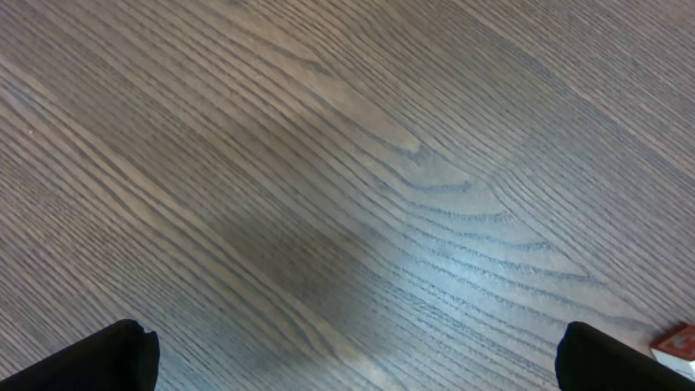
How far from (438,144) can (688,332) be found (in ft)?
0.617

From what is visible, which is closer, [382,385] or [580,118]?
[382,385]

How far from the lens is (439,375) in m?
0.242

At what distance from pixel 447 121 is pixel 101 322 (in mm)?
245

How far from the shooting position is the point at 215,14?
10.16 inches

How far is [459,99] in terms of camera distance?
25.8cm

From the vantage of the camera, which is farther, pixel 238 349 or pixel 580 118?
pixel 580 118

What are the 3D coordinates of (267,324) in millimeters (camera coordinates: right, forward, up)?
(-48, 240, -78)

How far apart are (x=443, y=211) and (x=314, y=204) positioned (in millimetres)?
80

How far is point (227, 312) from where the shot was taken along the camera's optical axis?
0.240 meters

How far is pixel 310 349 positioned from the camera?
0.787 feet

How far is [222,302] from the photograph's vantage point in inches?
9.46

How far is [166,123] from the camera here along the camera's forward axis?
0.818ft

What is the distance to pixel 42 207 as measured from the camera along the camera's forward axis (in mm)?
241

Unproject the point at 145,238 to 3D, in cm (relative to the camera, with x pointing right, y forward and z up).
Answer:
(-12.3, 24.2, -2.6)

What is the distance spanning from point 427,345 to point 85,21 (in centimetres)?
29.6

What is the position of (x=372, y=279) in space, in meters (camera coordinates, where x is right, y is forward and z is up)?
(0.015, 0.245, -0.051)

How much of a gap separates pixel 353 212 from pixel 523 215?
0.107 metres

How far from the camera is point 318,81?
256 mm

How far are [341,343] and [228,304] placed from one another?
0.072 meters

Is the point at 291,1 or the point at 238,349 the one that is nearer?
the point at 238,349
